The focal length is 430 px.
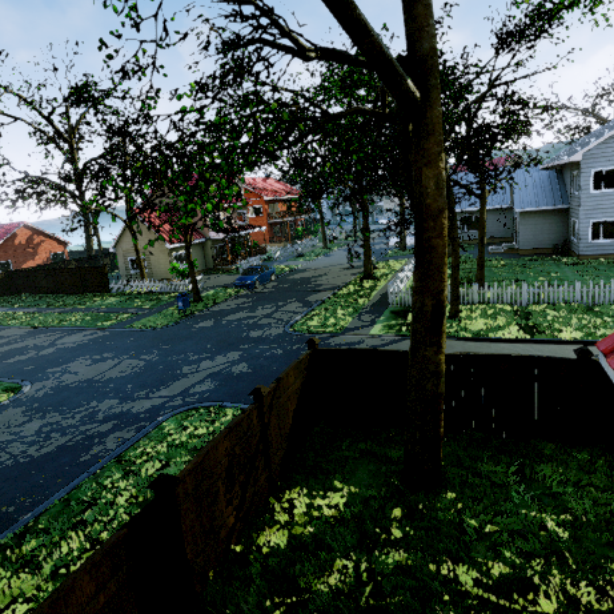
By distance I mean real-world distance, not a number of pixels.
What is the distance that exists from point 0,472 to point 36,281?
32.0m

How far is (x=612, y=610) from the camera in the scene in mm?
5704

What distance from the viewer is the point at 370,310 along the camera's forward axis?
71.4ft

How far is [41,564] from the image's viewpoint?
24.3ft

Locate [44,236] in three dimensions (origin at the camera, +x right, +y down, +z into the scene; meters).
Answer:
(-32.21, -8.69, 50.10)

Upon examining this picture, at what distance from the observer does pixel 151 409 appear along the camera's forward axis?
1316cm

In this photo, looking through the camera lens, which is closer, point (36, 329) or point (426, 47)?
point (426, 47)

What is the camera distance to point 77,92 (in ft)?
143

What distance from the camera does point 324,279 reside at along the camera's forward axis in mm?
32112

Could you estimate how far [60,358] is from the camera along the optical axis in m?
19.1

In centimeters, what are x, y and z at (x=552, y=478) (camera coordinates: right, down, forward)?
(443, 310, 816)

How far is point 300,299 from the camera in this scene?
26.3 meters

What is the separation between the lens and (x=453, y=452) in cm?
908

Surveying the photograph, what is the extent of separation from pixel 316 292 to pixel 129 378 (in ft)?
47.2

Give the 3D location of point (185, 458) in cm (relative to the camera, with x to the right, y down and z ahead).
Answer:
(-294, 361, 1023)

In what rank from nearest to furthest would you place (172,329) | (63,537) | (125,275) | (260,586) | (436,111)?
(260,586) → (436,111) → (63,537) → (172,329) → (125,275)

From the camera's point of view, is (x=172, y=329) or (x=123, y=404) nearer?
(x=123, y=404)

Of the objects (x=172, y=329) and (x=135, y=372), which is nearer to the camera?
(x=135, y=372)

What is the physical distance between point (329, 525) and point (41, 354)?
18.2 meters

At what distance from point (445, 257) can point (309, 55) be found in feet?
13.2

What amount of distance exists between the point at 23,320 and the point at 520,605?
31.6 m

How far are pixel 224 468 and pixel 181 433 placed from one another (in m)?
4.83

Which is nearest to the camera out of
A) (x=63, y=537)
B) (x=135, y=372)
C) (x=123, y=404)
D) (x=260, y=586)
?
(x=260, y=586)
